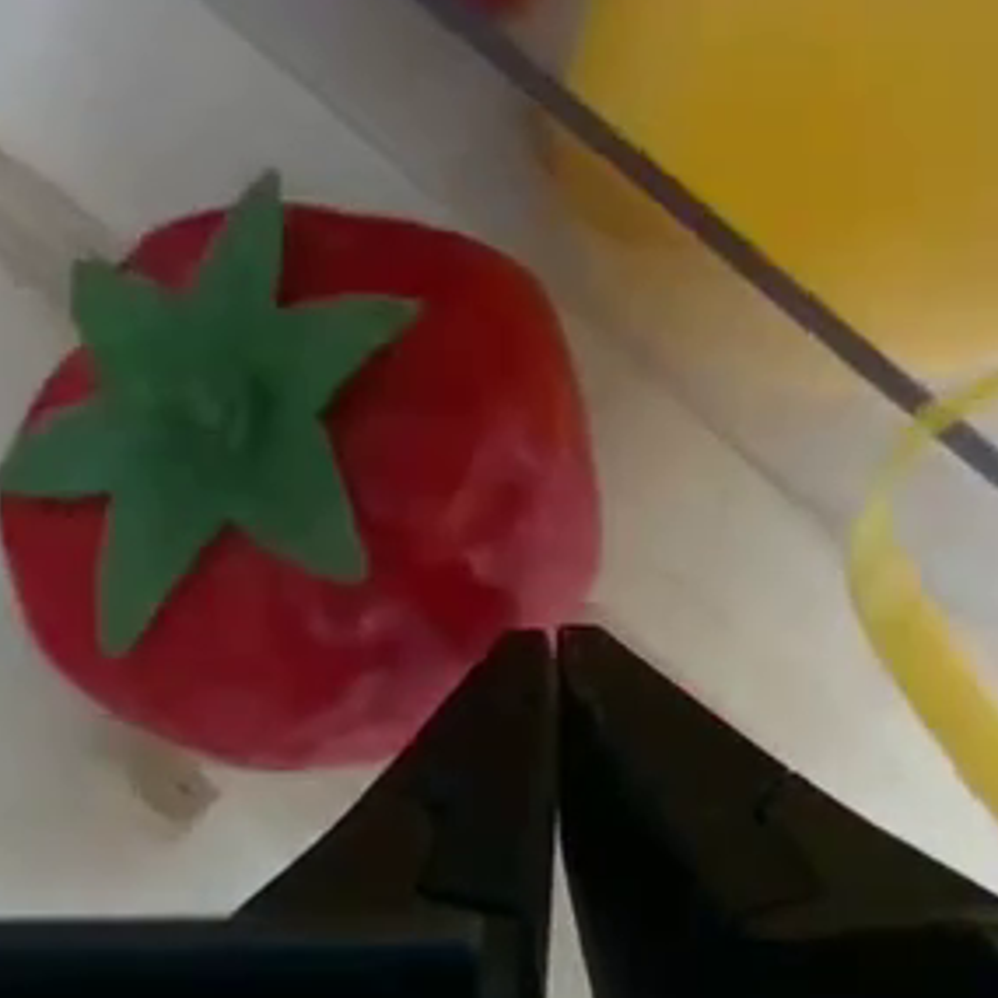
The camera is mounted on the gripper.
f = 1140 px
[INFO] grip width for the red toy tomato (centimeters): 6
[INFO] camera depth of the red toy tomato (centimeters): 11
